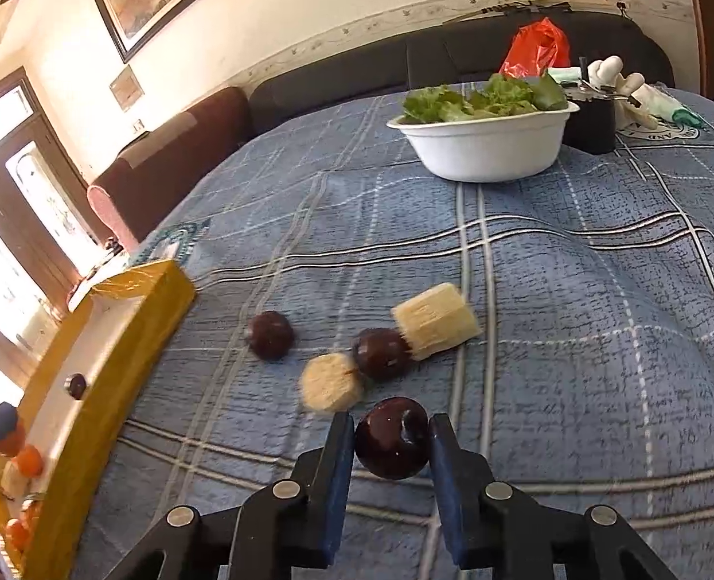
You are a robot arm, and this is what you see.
**How far is the plum at (392, 438) from the blue plaid cloth at (621, 290) (centimeters)?**
roughly 13.4 centimetres

**Do you think the plum at (392, 438) or the blue plaid cloth at (621, 290) is closer to the camera?**
the plum

**Is pixel (312, 433) more remote from the camera than pixel (352, 541)? Yes or no?**
yes

**camera distance: pixel (94, 230) less than pixel (681, 307)? Yes or no?**
no

**Not the pixel distance, the real one: how far is pixel (328, 337) from pixel (324, 428) (centimeters)?**
roughly 5.9 centimetres

**Which one is closer up, pixel (328, 337) or pixel (324, 428)?**
pixel (324, 428)

**Depth of pixel (551, 443) from the viewer (centimeters)?**
roughly 11.3 centimetres

